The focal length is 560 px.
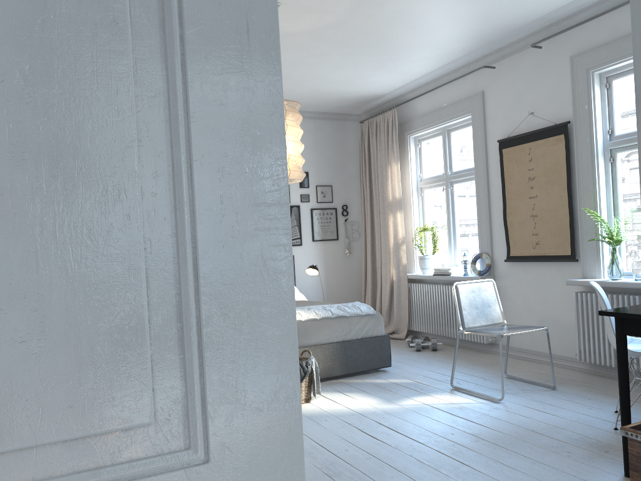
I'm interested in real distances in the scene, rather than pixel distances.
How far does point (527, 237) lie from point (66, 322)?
483 centimetres

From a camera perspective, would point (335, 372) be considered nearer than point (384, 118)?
Yes

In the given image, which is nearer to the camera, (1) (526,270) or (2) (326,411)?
(2) (326,411)

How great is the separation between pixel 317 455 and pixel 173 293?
260cm

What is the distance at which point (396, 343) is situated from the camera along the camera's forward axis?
6.20 m

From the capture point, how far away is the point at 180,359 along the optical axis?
2.12 ft

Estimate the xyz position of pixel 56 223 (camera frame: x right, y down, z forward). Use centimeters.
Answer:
(-28, -3, 58)

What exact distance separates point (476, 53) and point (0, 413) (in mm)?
5264

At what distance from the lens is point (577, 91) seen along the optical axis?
14.4 feet

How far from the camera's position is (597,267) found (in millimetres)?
4329

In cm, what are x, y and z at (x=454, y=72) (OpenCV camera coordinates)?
(134, -179, 558)

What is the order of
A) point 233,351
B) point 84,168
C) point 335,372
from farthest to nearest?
point 335,372
point 233,351
point 84,168

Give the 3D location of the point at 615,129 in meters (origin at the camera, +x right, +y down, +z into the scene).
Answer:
(2.26, -0.93, 4.27)

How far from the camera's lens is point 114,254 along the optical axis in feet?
2.00

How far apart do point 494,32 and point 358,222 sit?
320cm

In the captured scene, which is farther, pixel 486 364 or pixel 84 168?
pixel 486 364

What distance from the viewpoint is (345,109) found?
695 cm

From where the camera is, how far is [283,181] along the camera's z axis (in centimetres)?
70

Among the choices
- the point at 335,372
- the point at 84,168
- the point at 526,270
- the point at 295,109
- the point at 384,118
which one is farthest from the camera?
the point at 384,118

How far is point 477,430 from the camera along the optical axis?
3.25 metres

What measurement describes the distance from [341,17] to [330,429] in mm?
2927

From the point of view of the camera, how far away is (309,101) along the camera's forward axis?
21.1 feet

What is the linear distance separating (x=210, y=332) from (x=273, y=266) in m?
0.11
